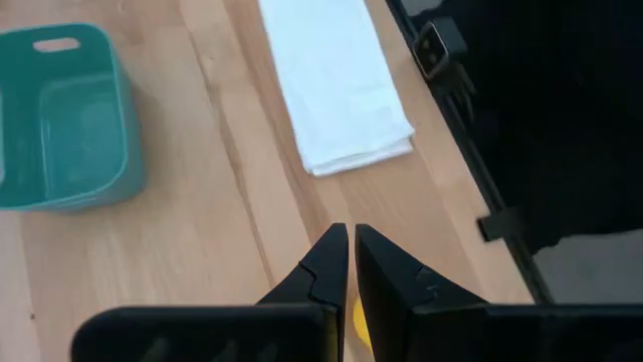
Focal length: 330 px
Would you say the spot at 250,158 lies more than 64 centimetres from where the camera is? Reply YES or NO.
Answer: NO
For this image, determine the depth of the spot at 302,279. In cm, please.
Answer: 6.7 centimetres
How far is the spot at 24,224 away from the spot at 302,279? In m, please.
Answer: 0.341 metres
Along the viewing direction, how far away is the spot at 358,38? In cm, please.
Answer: 36.8 centimetres
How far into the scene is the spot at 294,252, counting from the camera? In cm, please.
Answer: 30.3 centimetres
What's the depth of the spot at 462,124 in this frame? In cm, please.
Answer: 36.0 centimetres
